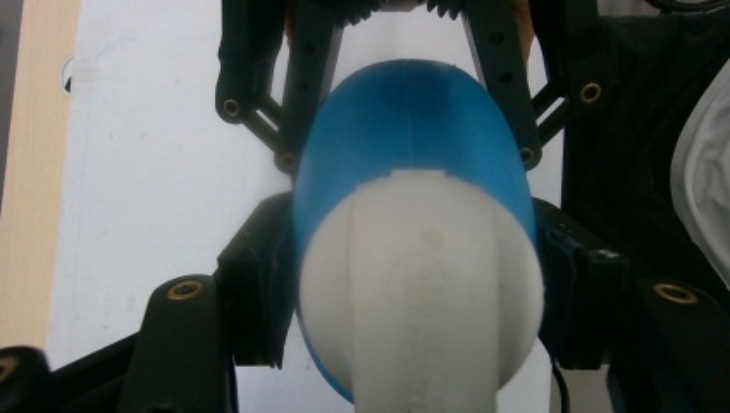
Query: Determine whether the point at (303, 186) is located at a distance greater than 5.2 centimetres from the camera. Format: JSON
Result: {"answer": true}
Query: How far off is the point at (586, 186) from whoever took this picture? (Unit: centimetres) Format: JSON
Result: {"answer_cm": 43.6}
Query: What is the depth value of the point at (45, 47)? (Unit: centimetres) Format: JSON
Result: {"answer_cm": 42.7}
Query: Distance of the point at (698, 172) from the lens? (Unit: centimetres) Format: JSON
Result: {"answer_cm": 37.4}
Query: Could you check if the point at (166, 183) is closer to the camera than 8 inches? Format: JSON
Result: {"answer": false}
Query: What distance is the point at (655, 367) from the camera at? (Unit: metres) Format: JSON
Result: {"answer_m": 0.058}
